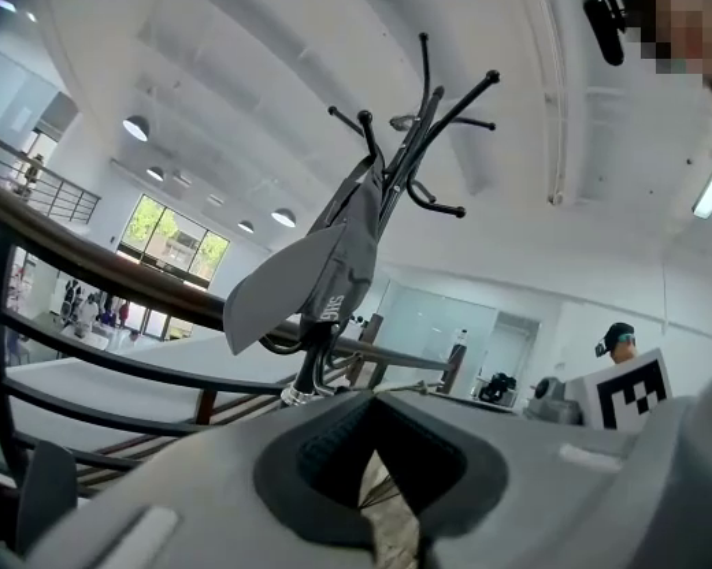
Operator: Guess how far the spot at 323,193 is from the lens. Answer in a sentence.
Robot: The distance from the camera to the spot at 323,193 is 4.54 m.
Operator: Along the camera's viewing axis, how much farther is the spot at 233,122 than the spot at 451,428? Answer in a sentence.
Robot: The range offset of the spot at 233,122 beyond the spot at 451,428 is 2.97 m.
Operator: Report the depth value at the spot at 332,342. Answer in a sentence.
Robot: The spot at 332,342 has a depth from the camera of 0.28 m.
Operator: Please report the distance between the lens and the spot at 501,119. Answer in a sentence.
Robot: The range from the camera to the spot at 501,119 is 1.57 m.
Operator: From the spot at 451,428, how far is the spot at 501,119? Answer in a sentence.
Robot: The segment joining the spot at 451,428 and the spot at 501,119 has a length of 2.83 m.
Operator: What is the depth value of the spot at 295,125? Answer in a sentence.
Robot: In this image, the depth of the spot at 295,125 is roughly 2.94 m.
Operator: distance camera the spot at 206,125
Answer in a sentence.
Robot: Seen from the camera, the spot at 206,125 lies at a depth of 3.09 m.
